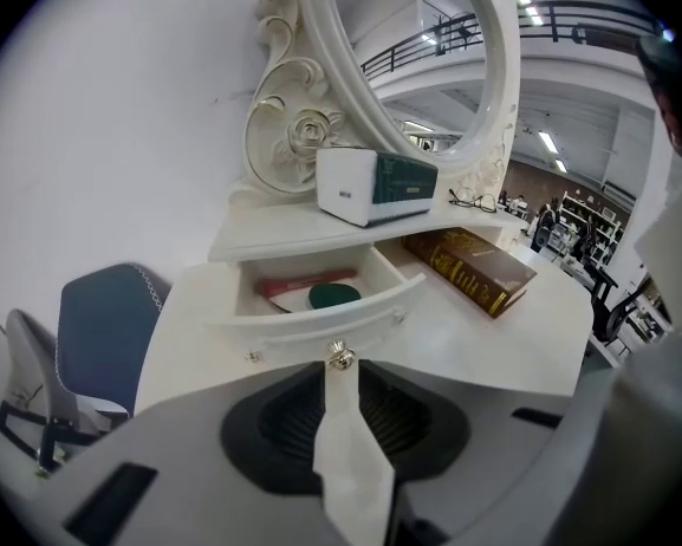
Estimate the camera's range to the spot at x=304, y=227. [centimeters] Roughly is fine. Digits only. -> 19
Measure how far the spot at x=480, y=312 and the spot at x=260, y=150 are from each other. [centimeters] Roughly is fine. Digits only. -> 38
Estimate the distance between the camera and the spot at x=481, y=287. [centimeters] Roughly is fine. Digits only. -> 22
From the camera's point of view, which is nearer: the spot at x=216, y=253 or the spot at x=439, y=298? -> spot at x=216, y=253
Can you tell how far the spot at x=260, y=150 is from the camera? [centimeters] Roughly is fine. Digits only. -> 20
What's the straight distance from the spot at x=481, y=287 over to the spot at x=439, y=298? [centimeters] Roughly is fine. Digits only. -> 7
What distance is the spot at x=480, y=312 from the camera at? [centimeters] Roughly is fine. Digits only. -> 22
